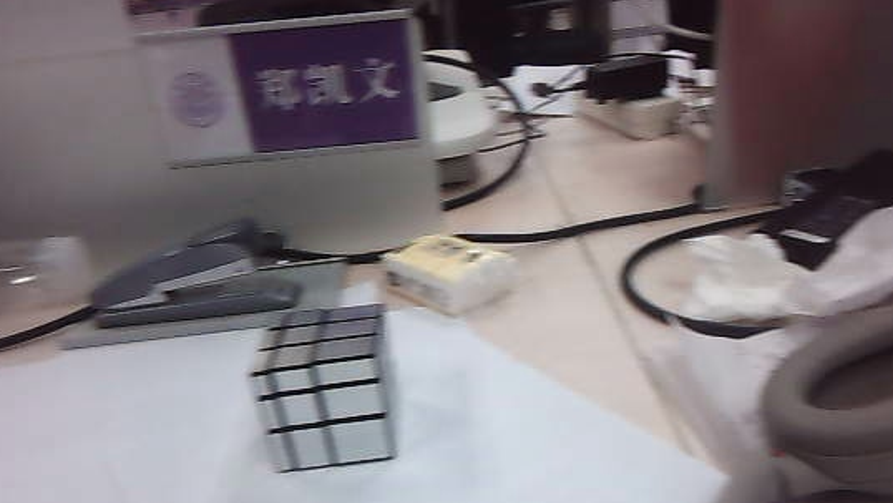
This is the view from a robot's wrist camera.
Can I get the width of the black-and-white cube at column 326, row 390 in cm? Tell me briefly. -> Looks like 6.1 centimetres.
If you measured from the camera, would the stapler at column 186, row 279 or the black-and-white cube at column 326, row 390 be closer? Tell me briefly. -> I'd say the black-and-white cube.
